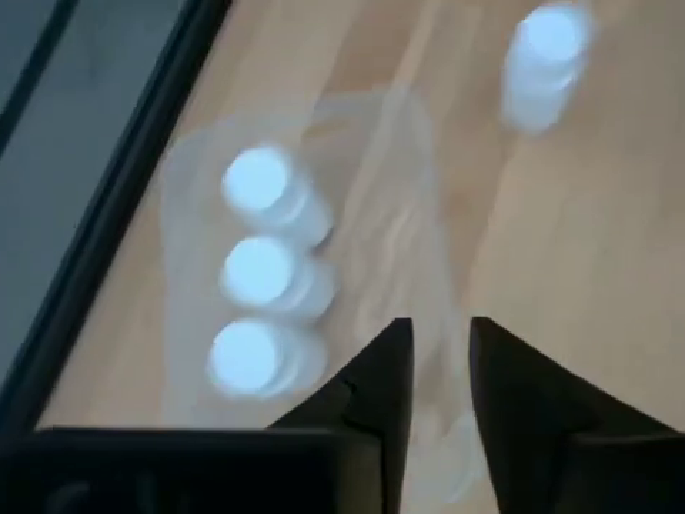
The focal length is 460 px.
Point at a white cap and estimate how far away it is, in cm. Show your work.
Pixel: (260, 264)
Edges: (242, 304), (275, 239)
Span in the image = sqrt((275 - 242)^2 + (304 - 239)^2) = 73 px
Real span: about 3.8 cm
Depth = focal length * real span / span in the image = 460 * 3.8 / 73 = 23.9 cm
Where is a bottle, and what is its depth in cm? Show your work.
Pixel: (545, 57)
Edges: (507, 54), (579, 78)
Span in the image = sqrt((579 - 507)^2 + (78 - 54)^2) = 76 px
Real span: about 4.3 cm
Depth = focal length * real span / span in the image = 460 * 4.3 / 76 = 26.0 cm
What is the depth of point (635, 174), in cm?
29.1
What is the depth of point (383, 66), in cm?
33.4
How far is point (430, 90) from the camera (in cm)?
32.4
